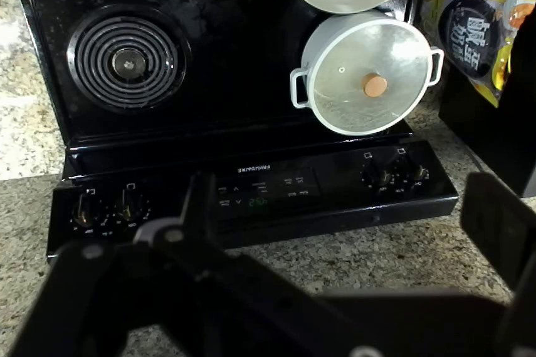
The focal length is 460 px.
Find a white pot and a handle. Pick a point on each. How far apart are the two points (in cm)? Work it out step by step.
White pot: at (363, 44), depth ≈ 84.2 cm
Handle: at (299, 72), depth ≈ 82.3 cm
Difference across the image ≈ 13.1 cm
Depth difference = 84.2 - 82.3 = 1.9 cm
Total distance = sqrt(difference across the image^2 + depth difference^2) = sqrt(13.1^2 + 1.9^2) = 13.2 cm
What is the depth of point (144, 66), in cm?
85.8
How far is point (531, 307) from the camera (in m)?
0.08
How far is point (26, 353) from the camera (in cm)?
7.8
